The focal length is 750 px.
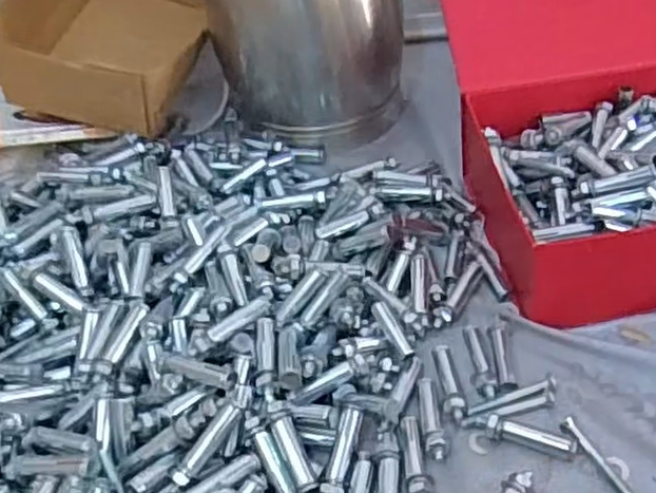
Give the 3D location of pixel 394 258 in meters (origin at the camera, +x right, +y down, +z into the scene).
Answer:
(0.047, 0.008, 0.514)

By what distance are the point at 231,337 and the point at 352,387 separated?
0.257 feet

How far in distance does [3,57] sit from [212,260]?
10.29 inches

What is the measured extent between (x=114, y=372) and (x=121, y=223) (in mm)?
132

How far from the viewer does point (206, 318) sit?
0.478m

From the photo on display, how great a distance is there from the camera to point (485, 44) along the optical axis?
0.564m

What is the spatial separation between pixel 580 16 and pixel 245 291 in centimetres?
33.3

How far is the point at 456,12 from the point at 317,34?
0.375 feet

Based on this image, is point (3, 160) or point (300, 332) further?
point (3, 160)

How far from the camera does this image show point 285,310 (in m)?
0.478

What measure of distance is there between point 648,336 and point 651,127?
15.7 cm

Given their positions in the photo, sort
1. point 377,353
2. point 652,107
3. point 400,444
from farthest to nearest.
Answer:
point 652,107 → point 377,353 → point 400,444

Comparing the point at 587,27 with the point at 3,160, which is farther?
the point at 3,160

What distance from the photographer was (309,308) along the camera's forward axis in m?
0.478

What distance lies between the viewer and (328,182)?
601mm

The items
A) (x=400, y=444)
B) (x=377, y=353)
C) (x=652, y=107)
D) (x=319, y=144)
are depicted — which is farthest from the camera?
(x=319, y=144)

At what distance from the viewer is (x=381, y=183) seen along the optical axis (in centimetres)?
57.5

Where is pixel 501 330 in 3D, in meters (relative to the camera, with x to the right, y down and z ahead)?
(0.110, 0.053, 0.466)

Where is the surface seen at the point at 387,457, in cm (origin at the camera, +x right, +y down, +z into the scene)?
(3.4, 11.5, 41.2)

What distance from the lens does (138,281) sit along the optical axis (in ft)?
1.697

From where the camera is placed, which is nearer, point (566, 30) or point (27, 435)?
point (27, 435)

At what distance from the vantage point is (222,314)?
18.68 inches

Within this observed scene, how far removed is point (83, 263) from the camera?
53.4cm
